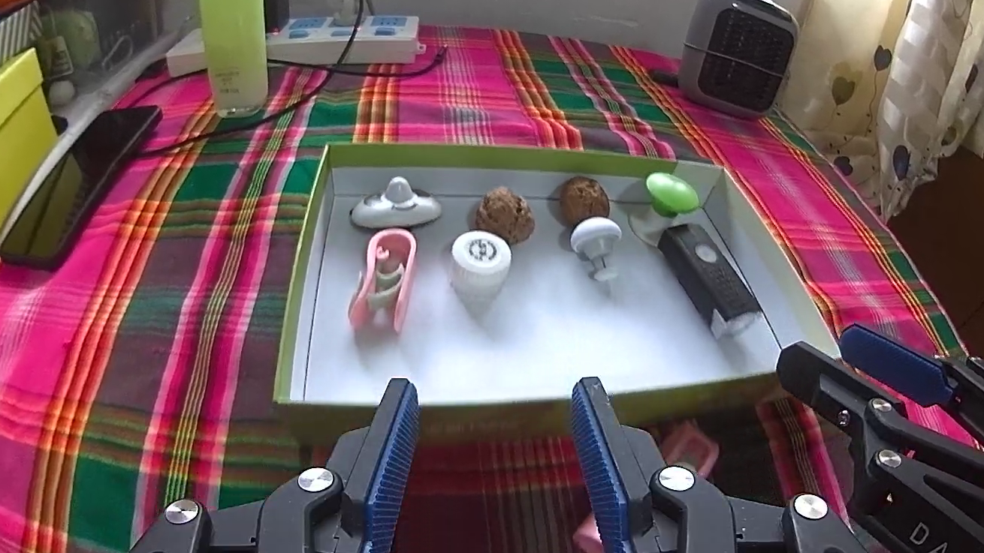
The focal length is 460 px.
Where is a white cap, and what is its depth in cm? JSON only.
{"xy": [478, 268], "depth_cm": 20.0}
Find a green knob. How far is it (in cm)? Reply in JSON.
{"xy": [671, 194], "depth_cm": 24.0}
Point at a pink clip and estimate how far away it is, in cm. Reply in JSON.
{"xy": [390, 248], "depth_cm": 20.9}
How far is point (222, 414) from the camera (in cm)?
15.6
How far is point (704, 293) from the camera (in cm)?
21.1
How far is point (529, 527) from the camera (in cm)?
14.7
